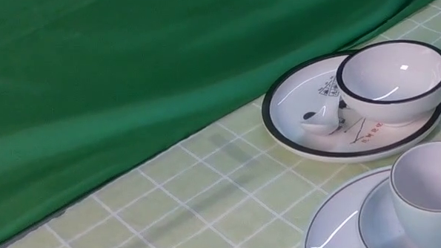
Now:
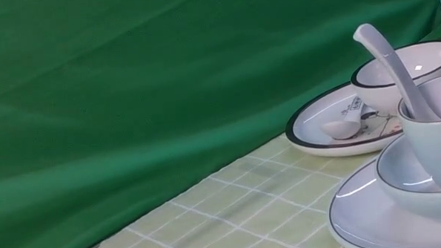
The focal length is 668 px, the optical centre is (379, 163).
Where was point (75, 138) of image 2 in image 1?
[45, 105]
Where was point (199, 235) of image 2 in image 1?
[170, 225]
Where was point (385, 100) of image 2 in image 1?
[369, 112]
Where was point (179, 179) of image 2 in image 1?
[148, 145]
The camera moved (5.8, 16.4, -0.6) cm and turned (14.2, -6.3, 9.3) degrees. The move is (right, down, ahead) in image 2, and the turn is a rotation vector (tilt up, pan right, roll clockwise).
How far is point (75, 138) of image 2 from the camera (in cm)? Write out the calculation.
Match in image 1: (45, 105)
Lens distortion: small
With the camera's turn undone = (45, 105) rotated by (-14.2, 6.3, -9.3) degrees = (136, 318)
Disparity in y = 318 - 138 = 180 px
Pixels from centre = 318 - 163 = 155 px
Depth = (focal length · move down - pixels from centre · move ahead) / disparity = (668 · 16.4 - 155 · (-0.6)) / 180 = (10955.2 - (-93)) / 180 = 11048.2 / 180 = 61.4 cm
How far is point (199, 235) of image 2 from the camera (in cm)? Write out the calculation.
Match in image 1: (170, 225)
Lens distortion: small
With the camera's turn undone = (170, 225) rotated by (-14.2, 6.3, -9.3) degrees = (265, 424)
Disparity in y = 424 - 235 = 189 px
Pixels from centre = 424 - 163 = 261 px
Depth = (focal length · move down - pixels from centre · move ahead) / disparity = (668 · 16.4 - 261 · (-0.6)) / 189 = (10955.2 - (-156.6)) / 189 = 11111.8 / 189 = 58.8 cm
